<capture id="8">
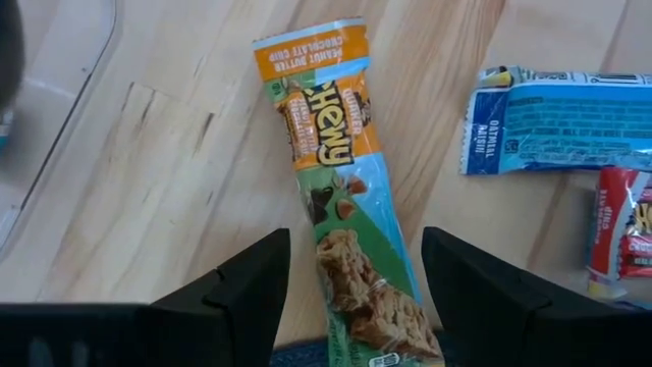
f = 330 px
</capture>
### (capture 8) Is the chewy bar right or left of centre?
right

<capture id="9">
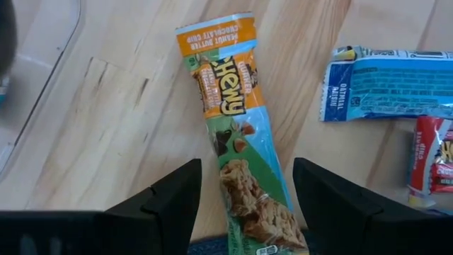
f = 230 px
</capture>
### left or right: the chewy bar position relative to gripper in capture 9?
right

